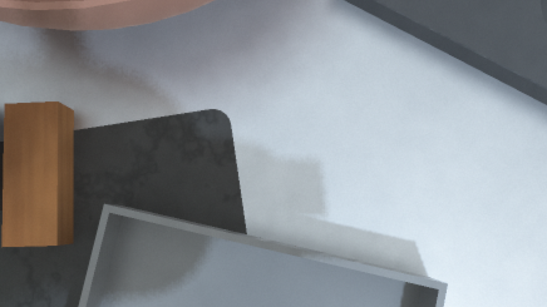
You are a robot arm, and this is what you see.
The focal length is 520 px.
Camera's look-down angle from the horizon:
83°
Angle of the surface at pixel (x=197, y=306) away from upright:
90°
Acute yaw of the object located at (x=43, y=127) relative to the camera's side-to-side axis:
88°
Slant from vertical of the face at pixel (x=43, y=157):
90°
